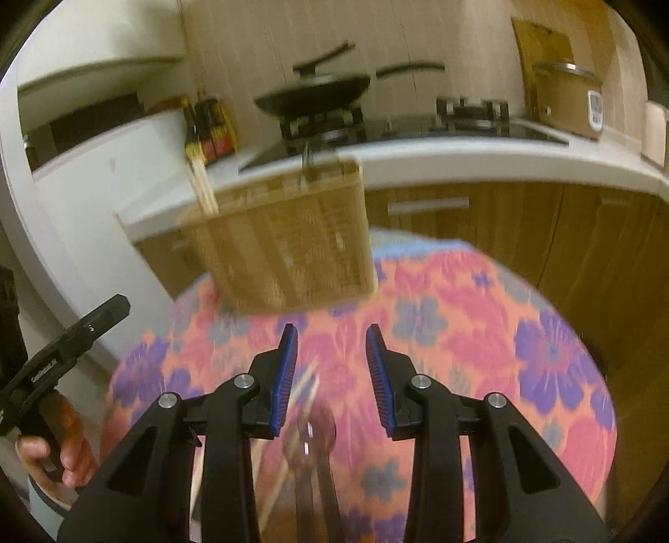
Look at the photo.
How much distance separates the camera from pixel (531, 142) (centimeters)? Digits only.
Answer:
33.6
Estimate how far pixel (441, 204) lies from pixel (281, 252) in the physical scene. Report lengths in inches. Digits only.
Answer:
11.5
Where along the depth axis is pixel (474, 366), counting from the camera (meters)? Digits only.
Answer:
0.197
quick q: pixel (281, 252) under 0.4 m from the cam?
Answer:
yes
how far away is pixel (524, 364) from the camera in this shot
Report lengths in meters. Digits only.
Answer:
0.180
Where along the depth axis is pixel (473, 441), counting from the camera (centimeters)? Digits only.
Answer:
6.1
